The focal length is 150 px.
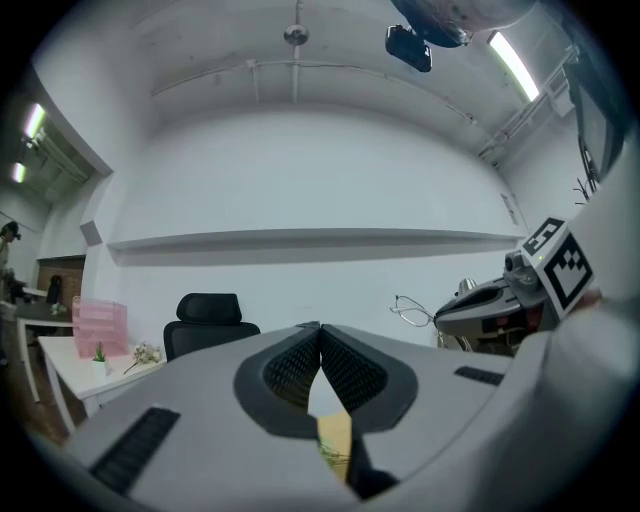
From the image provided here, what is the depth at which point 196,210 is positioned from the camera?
721 millimetres

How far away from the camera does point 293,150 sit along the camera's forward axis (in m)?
0.94

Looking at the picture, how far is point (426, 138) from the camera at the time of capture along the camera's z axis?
1.37 m

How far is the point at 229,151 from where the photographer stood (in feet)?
2.88

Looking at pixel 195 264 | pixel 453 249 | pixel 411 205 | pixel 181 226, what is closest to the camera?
pixel 181 226

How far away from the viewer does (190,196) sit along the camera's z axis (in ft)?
2.43

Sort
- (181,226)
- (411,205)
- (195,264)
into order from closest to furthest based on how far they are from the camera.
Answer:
(181,226) → (195,264) → (411,205)

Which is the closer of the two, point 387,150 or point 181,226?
point 181,226

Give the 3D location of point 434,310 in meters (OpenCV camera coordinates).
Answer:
(0.813, 0.403, 0.882)

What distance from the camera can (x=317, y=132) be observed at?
3.433ft

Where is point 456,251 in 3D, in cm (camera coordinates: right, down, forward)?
(120.5, -2.0, 106.2)

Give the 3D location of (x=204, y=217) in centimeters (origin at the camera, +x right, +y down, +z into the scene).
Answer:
(-64.7, -20.4, 71.6)

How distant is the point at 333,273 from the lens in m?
0.87

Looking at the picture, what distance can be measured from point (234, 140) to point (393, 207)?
128.5 cm

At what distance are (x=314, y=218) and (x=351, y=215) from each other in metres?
0.21

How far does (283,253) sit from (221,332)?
54.0 centimetres

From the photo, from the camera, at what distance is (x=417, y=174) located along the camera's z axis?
42.13 inches

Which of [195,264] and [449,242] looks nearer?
[195,264]

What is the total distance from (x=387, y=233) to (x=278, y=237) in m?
0.68

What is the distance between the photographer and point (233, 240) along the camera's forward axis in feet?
2.72

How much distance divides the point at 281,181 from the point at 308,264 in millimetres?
528

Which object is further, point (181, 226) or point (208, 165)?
point (208, 165)

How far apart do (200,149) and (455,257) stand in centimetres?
228.1
